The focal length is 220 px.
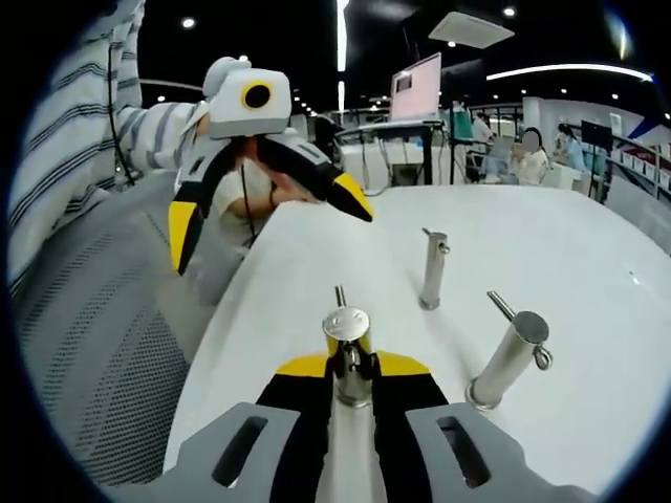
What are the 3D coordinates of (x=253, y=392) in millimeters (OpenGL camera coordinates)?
(-62, -91, -118)

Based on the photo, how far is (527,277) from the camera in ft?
0.595

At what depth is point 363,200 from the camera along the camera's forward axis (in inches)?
7.36

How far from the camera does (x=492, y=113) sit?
3650 mm

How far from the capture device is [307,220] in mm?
382

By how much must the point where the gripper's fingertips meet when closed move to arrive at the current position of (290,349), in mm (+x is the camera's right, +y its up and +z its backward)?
(-45, -8, -25)

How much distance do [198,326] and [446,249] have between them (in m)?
0.236

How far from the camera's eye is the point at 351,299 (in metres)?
0.195

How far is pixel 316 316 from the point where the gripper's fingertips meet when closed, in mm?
63

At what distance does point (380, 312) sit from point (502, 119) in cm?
621.3

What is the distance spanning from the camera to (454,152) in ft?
5.087

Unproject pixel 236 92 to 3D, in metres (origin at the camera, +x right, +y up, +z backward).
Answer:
(-0.089, 0.132, -0.127)

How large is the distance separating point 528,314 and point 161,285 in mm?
281

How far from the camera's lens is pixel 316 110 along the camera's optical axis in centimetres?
483.9

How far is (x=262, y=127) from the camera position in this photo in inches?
6.63

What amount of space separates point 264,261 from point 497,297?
0.255 metres

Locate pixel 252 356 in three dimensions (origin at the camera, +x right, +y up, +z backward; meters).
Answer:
(-0.072, -0.077, -0.145)

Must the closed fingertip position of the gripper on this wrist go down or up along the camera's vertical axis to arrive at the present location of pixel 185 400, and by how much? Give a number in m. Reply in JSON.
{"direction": "down", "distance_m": 0.045}

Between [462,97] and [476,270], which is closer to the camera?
[476,270]

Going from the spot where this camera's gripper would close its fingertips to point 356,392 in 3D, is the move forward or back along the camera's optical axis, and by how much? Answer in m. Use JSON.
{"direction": "back", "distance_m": 0.023}

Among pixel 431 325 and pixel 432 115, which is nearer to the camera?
pixel 431 325

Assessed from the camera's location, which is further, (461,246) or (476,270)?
(461,246)

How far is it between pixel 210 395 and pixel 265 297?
11.3 cm

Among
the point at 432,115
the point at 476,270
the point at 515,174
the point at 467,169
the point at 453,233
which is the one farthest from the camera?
the point at 467,169

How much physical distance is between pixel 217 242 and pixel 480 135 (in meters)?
3.998

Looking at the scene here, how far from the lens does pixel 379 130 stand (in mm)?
511

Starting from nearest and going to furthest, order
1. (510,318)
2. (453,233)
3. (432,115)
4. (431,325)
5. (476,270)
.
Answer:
(510,318)
(431,325)
(476,270)
(453,233)
(432,115)
